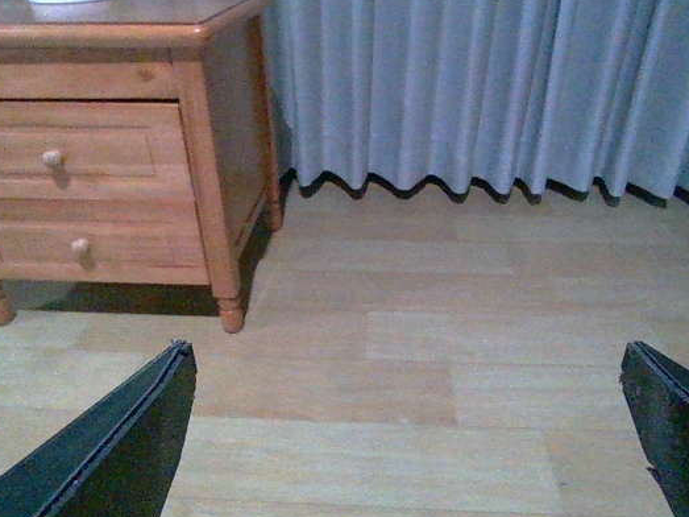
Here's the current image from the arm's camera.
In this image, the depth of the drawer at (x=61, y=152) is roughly 28.3 in.
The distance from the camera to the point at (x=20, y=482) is 2.7 in.
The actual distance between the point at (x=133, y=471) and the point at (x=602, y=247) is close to 47.7 in.
